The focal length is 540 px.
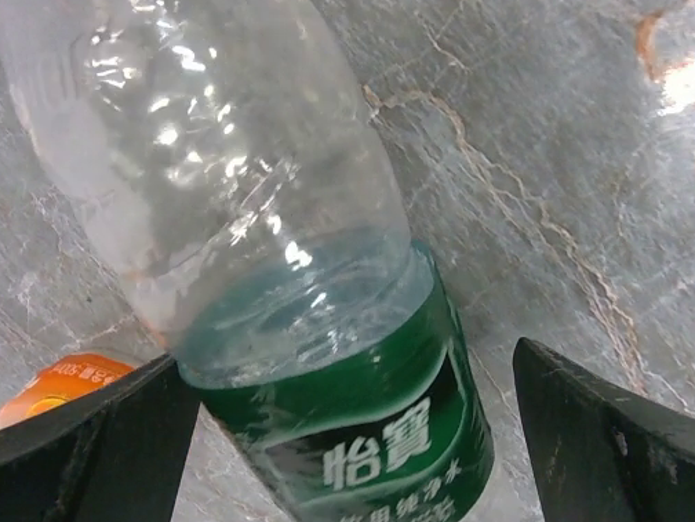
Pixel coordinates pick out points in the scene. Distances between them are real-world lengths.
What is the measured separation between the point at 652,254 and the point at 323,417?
92 millimetres

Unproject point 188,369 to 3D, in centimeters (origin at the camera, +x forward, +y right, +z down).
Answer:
(11.9, -3.5, 2.4)

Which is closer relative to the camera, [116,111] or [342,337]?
[342,337]

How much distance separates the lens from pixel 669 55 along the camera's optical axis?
11.2 centimetres

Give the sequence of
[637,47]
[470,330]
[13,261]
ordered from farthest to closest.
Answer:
[13,261], [470,330], [637,47]

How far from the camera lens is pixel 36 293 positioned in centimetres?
20.1

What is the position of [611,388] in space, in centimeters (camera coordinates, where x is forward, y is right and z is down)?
(10.5, 5.3, 2.6)

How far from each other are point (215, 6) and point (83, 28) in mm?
36

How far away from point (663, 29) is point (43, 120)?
0.159 meters

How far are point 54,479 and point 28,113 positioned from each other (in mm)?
122

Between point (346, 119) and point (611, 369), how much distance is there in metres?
0.103

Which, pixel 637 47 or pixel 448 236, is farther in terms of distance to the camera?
pixel 448 236

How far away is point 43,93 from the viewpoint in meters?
0.152

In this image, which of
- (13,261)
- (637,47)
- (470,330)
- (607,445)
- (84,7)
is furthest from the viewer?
(13,261)

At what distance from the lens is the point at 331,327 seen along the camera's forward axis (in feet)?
0.350

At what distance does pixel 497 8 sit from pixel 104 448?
0.116 meters

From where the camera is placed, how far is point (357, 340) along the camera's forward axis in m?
0.105

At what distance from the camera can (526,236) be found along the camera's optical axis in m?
0.140

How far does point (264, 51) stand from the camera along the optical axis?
13.0 centimetres

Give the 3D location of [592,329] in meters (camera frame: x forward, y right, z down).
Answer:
(0.148, 0.069, 0.019)

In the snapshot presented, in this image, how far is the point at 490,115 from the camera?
5.04 inches

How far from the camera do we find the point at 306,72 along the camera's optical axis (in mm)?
131

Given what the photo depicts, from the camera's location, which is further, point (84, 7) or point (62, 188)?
point (62, 188)
